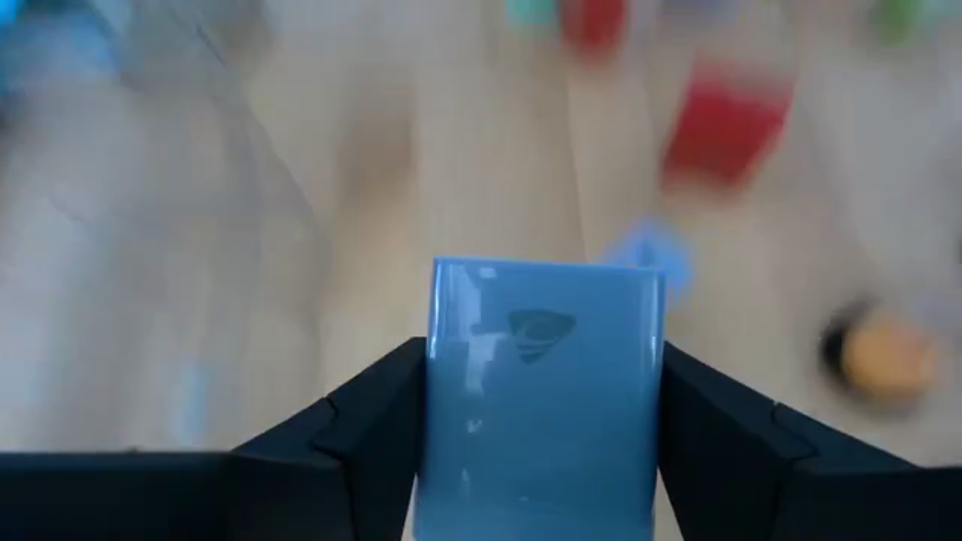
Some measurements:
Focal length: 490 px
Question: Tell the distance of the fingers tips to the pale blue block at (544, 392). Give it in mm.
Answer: 21 millimeters

